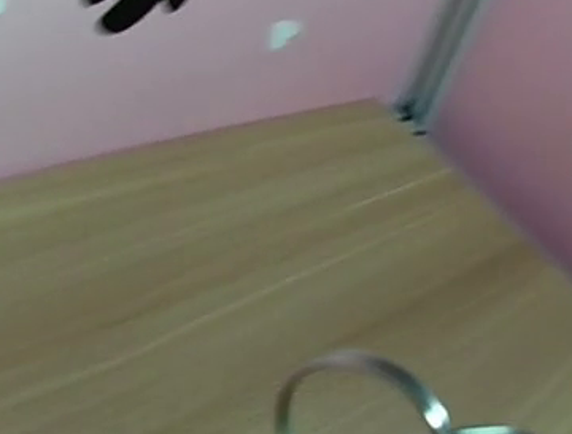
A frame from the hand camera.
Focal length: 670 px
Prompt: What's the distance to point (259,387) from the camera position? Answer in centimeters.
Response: 47.9 cm.

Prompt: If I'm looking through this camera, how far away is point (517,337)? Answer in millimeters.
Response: 579 mm.

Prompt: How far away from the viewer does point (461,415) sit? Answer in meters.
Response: 0.501 m.

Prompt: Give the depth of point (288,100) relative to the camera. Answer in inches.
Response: 29.2 in.

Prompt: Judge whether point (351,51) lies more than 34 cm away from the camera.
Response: Yep.

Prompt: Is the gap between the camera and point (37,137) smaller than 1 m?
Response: Yep.

